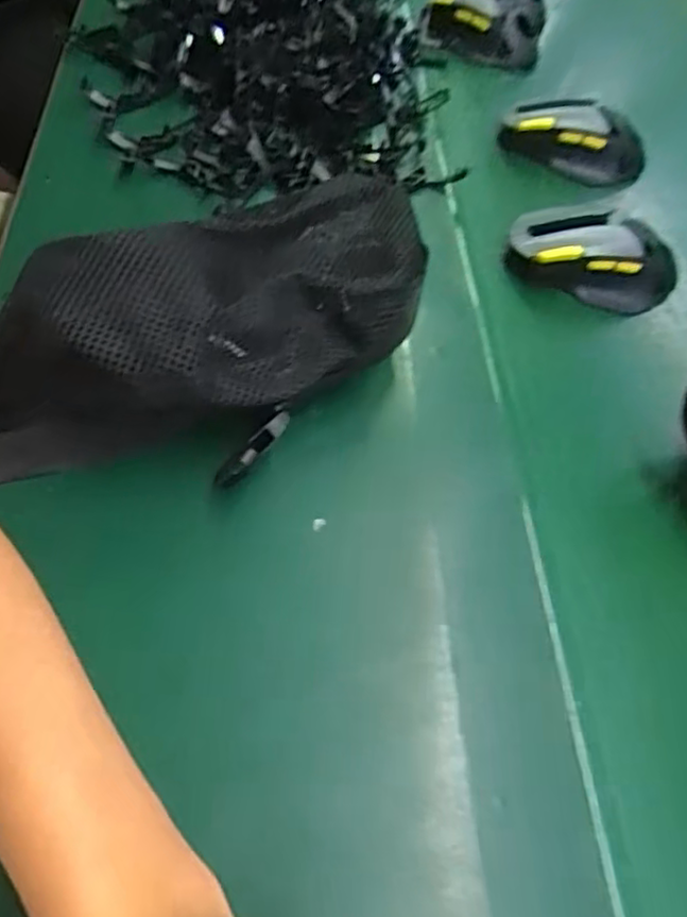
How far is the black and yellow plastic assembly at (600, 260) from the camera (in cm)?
48.4
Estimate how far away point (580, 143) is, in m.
0.545
